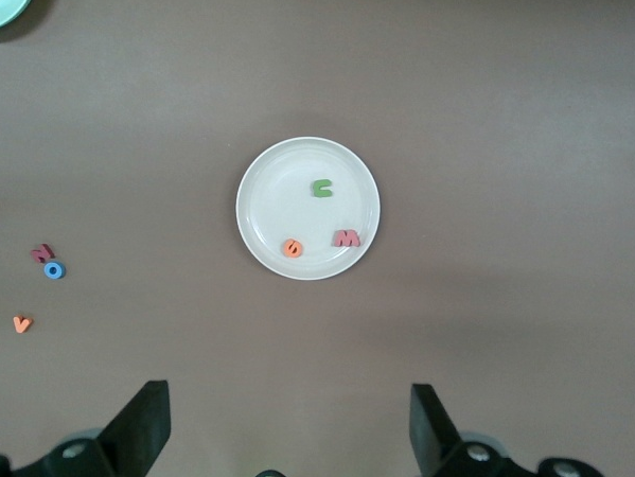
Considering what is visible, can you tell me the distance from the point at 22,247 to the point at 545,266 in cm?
77.2

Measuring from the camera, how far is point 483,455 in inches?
3.97

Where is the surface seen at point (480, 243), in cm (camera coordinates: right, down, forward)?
(24.1, 0.7, 60.2)

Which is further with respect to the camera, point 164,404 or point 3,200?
point 3,200

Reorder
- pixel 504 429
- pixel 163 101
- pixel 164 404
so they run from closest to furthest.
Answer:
pixel 164 404
pixel 163 101
pixel 504 429

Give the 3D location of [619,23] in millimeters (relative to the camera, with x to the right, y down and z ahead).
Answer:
(408, -290, 551)

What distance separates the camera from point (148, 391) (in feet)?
0.451

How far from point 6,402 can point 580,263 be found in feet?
2.991

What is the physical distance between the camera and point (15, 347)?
0.623 meters

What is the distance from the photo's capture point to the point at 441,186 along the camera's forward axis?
0.586m

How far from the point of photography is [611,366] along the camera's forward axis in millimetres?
639

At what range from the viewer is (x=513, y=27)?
0.549 meters

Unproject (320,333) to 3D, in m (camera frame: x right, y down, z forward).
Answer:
(0.005, 0.145, 0.625)

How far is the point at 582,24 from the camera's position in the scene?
550 millimetres

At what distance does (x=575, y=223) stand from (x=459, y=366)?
27.6cm

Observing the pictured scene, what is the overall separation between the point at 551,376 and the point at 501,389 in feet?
0.267

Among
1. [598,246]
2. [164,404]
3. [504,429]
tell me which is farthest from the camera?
[504,429]

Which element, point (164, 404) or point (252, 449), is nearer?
point (164, 404)

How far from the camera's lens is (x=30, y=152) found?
571mm

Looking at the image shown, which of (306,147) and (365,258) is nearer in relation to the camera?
(306,147)

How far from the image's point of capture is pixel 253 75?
0.556 metres

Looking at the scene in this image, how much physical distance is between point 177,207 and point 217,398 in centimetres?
30.5

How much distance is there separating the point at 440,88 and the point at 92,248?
0.545 m
